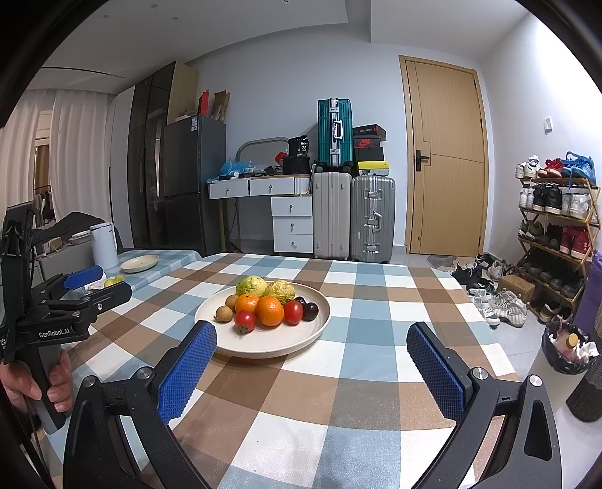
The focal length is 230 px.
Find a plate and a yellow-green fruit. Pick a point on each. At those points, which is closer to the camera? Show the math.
Plate: pixel (139, 263), depth ≈ 85.8 cm
Yellow-green fruit: pixel (281, 289), depth ≈ 36.2 cm
Compare the depths: 36.2 < 85.8
Answer: yellow-green fruit
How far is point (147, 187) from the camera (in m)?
2.47
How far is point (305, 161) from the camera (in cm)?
213.2
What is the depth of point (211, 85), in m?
2.50
